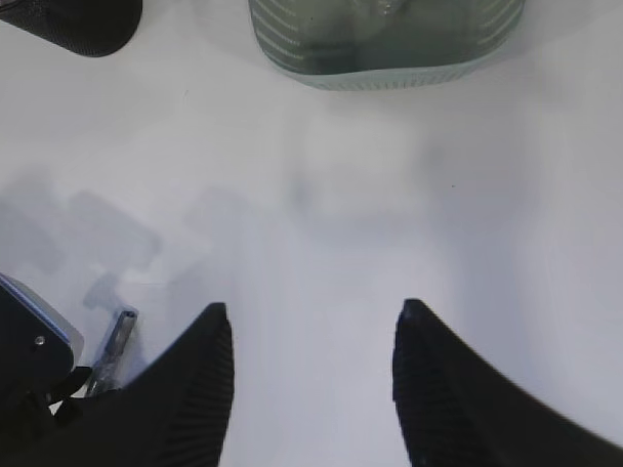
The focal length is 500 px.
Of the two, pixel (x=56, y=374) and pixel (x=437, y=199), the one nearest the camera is pixel (x=56, y=374).
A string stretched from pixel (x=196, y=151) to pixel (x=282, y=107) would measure eight centimetres.
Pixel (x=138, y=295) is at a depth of forty centimetres.
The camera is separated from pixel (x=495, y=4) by thirty-two centimetres.
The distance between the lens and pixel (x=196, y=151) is thirty-nine centimetres.
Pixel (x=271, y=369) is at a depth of thirty-eight centimetres.
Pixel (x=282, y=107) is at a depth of thirty-seven centimetres.
